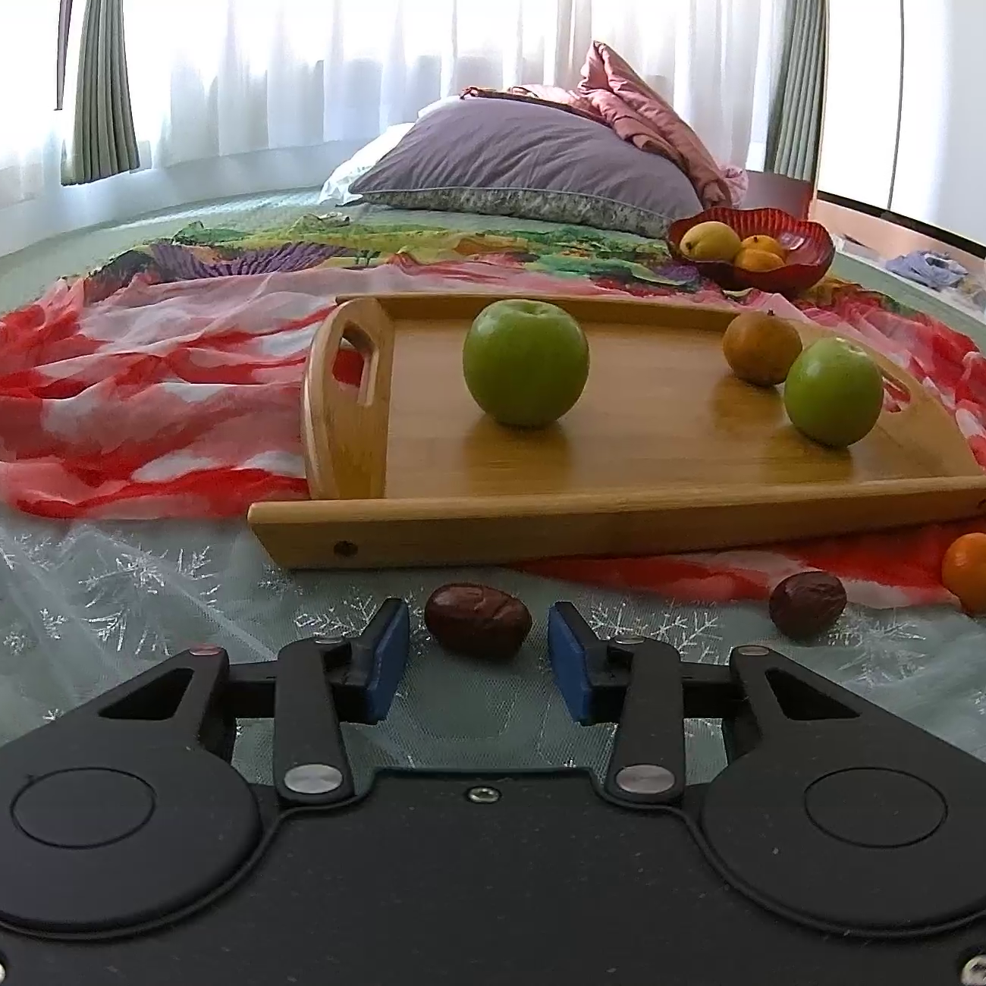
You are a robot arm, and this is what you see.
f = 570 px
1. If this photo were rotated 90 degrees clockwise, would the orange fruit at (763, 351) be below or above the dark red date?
Below.
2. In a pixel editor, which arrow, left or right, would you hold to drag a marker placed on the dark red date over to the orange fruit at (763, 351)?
Right.
